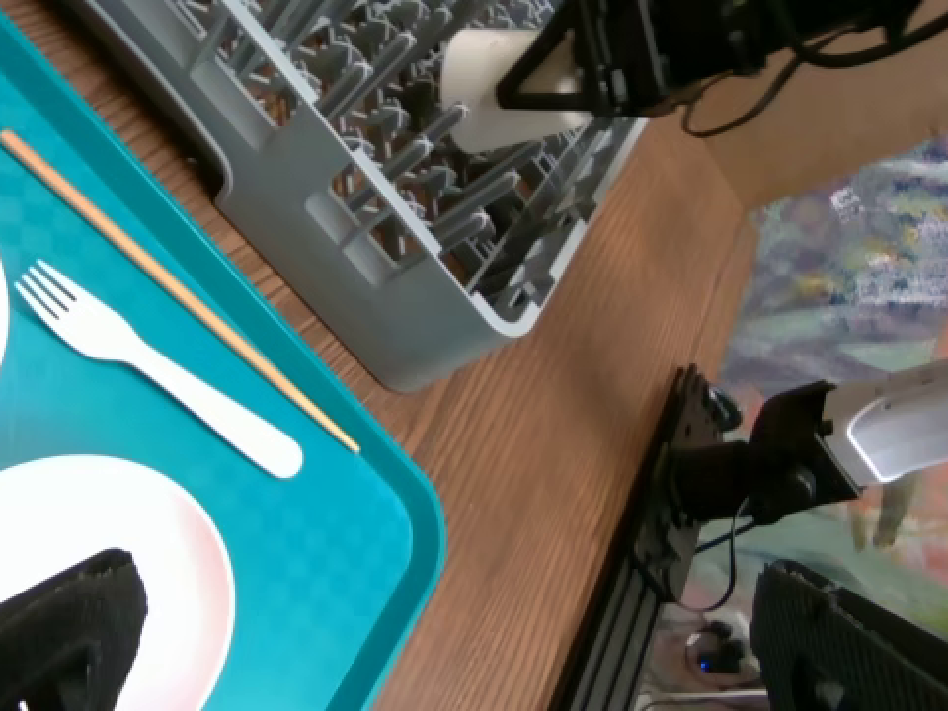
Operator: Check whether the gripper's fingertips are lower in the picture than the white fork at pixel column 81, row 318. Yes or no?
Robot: yes
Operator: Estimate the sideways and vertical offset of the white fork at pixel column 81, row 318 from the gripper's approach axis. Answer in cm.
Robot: left 17.2 cm, down 4.3 cm
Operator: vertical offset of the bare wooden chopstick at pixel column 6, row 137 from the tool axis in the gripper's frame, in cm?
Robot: up 3.3 cm
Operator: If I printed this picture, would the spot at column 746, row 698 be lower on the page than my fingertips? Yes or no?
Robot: yes
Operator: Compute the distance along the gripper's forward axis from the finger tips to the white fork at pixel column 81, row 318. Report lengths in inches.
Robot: approximately 8.1 in
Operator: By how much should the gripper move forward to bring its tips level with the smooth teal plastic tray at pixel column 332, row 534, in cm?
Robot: approximately 20.9 cm
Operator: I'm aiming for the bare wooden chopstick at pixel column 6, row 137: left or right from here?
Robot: left
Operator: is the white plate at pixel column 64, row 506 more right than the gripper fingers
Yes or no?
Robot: no
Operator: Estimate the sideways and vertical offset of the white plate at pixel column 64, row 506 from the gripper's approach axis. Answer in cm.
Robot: left 14.8 cm, down 8.7 cm
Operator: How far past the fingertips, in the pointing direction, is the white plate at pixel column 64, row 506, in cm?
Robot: approximately 12.4 cm
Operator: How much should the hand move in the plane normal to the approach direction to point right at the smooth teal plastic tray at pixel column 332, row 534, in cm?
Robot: left 6.6 cm, down 17.5 cm
